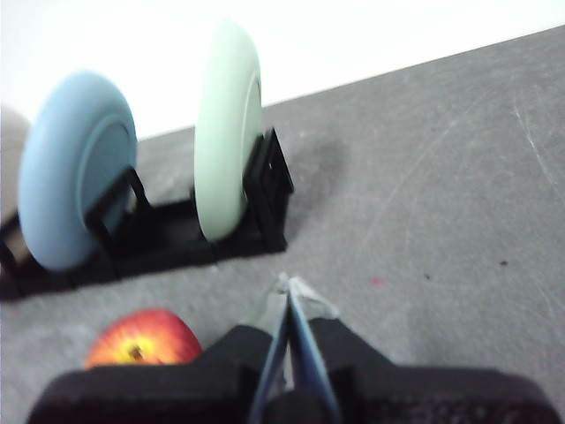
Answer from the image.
For the TCP to aim directly at the apple, the required in-plane correction is 8.3 cm left and 8.5 cm down.
Only counting the approach direction, the apple is forward of the fingertip plane by 8.2 cm.
